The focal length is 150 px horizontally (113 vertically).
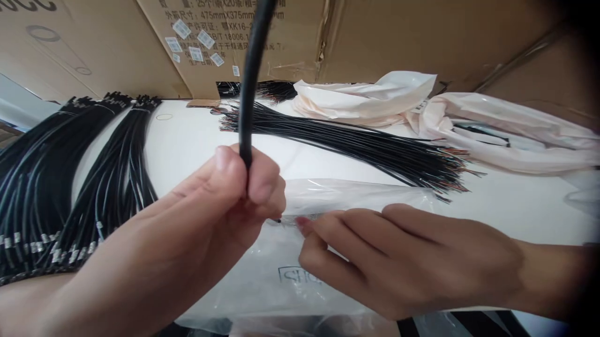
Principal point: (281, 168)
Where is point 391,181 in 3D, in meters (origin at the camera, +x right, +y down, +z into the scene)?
(0.208, 0.032, 0.282)

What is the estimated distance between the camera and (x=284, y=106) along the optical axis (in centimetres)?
45.5

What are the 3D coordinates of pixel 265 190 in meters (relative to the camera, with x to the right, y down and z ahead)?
(-0.007, 0.013, 0.063)

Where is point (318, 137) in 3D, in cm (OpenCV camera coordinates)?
(8.3, -9.3, 33.5)

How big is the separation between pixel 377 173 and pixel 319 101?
25.4 cm

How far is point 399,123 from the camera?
1.299 ft

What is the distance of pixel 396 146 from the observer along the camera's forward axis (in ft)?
0.961

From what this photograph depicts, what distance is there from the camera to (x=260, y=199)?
6.3cm

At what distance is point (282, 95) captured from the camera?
47.0cm

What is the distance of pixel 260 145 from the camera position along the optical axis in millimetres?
339

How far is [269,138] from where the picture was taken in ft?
1.159

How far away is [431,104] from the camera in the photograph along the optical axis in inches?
13.40

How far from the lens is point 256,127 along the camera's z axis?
36.0cm

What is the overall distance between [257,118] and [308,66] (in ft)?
0.735
